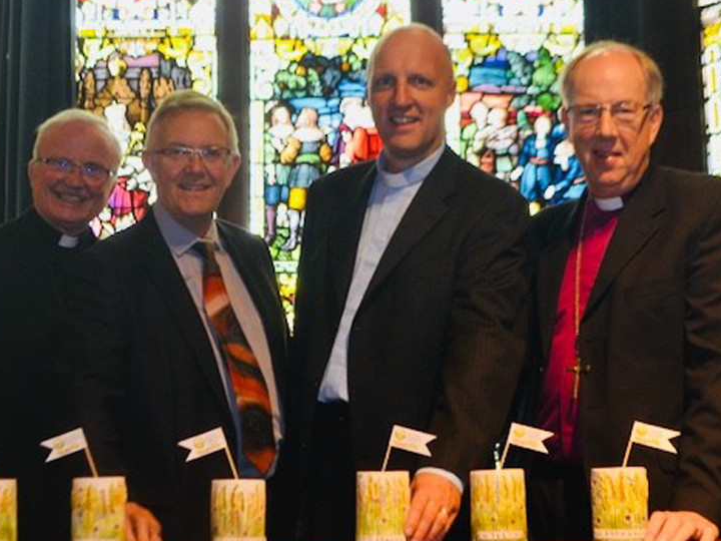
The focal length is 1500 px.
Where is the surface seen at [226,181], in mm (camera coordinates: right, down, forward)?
(-305, -202, 3424)

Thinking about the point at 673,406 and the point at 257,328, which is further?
the point at 257,328

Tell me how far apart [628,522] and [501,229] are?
2.70 ft

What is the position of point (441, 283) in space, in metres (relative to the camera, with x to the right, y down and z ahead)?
(0.17, 0.03, 3.10)

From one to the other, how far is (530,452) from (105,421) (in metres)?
0.88

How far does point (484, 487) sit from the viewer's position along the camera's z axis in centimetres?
254

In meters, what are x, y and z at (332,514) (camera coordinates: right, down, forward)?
(-0.06, 0.51, 3.13)

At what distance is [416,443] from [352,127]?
11.9 ft

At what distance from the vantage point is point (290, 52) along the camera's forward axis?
6.41 metres

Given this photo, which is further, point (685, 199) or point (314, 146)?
point (314, 146)

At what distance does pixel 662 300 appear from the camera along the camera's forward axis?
290cm

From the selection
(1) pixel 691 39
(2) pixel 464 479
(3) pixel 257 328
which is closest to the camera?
(2) pixel 464 479

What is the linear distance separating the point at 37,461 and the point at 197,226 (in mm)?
761

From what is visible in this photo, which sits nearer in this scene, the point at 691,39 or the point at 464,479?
the point at 464,479

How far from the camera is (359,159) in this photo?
6.12 metres

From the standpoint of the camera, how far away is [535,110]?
6295 millimetres

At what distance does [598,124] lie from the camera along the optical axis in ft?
9.89

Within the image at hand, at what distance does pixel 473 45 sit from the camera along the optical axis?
6398 mm

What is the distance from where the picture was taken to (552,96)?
6302 mm

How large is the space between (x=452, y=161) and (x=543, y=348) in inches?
18.5

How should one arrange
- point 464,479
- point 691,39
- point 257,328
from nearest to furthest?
point 464,479
point 257,328
point 691,39

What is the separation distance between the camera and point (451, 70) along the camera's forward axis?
3.30 m

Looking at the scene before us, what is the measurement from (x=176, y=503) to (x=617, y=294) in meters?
1.01
